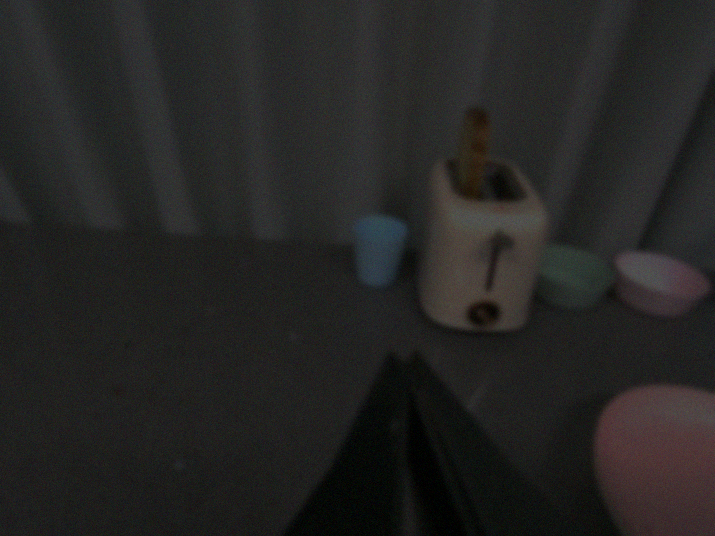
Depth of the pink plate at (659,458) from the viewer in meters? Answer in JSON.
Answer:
{"estimate_m": 0.398}
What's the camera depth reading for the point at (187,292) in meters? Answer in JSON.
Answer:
{"estimate_m": 0.620}
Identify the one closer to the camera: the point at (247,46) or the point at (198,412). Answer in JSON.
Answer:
{"estimate": "point at (198,412)"}
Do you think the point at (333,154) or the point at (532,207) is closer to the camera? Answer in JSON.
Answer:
{"estimate": "point at (532,207)"}
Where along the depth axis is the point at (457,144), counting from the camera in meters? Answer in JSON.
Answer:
{"estimate_m": 0.648}
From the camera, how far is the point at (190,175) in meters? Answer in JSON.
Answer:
{"estimate_m": 0.712}
